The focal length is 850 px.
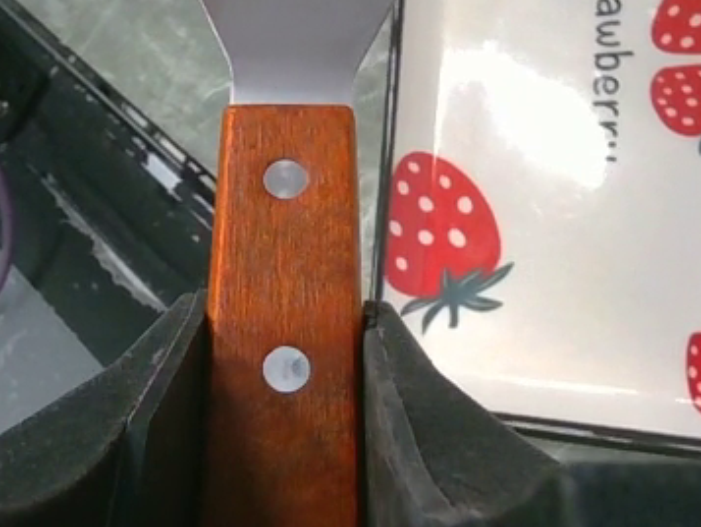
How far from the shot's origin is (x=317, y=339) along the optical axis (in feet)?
0.410

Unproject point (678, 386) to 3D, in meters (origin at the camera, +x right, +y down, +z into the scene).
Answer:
(0.139, 0.051, 0.369)

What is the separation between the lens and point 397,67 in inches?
16.95

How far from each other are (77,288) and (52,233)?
43 millimetres

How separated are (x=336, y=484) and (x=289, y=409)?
1.2 centimetres

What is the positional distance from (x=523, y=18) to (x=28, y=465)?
38.0cm

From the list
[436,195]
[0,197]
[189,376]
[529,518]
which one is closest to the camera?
[529,518]

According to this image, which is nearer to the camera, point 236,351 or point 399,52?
point 236,351

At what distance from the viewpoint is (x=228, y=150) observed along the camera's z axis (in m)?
0.137

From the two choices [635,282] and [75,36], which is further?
[75,36]

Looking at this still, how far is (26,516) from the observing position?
0.051 metres

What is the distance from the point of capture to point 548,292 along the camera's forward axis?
397 millimetres

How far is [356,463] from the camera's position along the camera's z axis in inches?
4.64

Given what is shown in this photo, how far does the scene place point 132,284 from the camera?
1.648 feet

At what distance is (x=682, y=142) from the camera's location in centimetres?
37.6

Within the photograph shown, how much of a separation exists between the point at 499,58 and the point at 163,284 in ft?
0.748

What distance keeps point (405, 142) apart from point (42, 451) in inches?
14.20

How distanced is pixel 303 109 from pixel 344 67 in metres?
0.015

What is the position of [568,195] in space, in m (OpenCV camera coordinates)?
(0.100, -0.032, 0.397)

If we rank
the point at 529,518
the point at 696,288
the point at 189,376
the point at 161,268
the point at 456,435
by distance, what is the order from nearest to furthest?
the point at 529,518 → the point at 456,435 → the point at 189,376 → the point at 696,288 → the point at 161,268

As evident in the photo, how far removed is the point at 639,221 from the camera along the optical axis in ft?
1.252

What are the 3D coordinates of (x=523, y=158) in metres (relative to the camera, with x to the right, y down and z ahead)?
(0.082, -0.051, 0.407)

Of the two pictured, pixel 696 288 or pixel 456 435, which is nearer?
pixel 456 435
